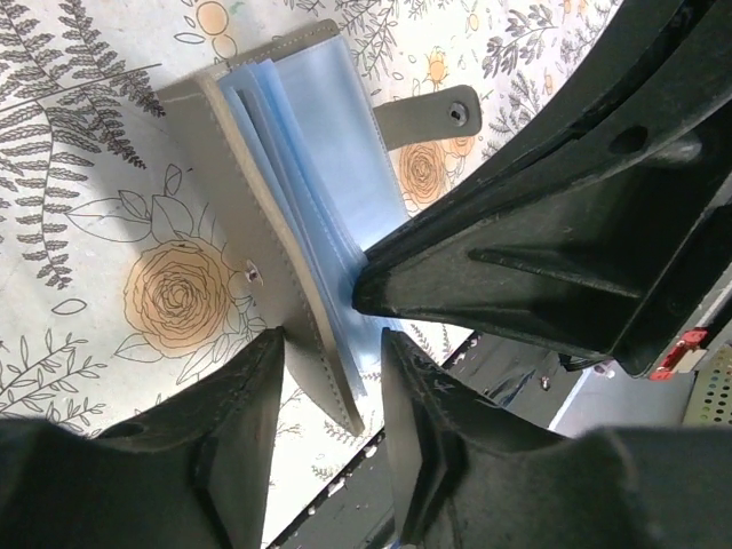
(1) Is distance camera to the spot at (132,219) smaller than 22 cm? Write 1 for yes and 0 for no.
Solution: 1
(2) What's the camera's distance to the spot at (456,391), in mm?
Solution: 95 mm
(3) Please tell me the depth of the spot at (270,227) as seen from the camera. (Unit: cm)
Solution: 12.1 cm
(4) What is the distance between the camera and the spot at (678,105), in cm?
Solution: 11.2 cm
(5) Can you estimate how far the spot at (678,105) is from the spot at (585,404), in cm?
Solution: 38.0 cm
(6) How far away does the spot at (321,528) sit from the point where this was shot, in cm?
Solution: 22.3 cm
